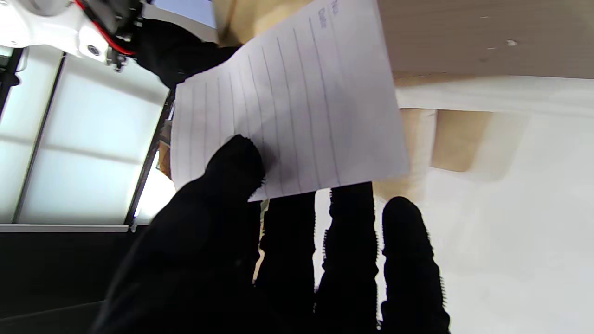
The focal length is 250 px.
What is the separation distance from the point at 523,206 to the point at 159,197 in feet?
12.742

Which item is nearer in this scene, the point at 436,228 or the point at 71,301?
the point at 436,228

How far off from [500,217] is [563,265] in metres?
0.085

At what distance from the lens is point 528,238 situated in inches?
13.65

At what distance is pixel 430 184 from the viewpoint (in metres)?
0.457

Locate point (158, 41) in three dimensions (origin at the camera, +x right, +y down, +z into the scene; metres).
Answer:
(-0.128, -0.129, 0.248)

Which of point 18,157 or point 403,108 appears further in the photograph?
point 18,157

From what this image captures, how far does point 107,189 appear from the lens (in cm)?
314.2

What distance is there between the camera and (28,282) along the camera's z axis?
246.8 centimetres

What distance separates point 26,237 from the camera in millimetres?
2680

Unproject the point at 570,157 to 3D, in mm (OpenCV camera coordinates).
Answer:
(386, -20, 339)

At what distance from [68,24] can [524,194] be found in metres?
0.581

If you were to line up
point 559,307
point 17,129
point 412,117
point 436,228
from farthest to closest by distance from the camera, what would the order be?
point 17,129, point 412,117, point 436,228, point 559,307

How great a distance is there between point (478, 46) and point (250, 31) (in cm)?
34.1

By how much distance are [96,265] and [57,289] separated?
1.470ft

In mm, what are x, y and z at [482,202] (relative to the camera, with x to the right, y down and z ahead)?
(306, 49, 395)

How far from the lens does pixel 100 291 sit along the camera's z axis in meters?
2.899

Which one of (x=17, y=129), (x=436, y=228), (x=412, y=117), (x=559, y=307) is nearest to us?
(x=559, y=307)

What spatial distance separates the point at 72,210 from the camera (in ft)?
9.735

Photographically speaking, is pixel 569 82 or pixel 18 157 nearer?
pixel 569 82

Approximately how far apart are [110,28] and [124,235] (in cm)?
406.2

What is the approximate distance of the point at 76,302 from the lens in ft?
8.688

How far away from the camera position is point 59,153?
2.678 metres
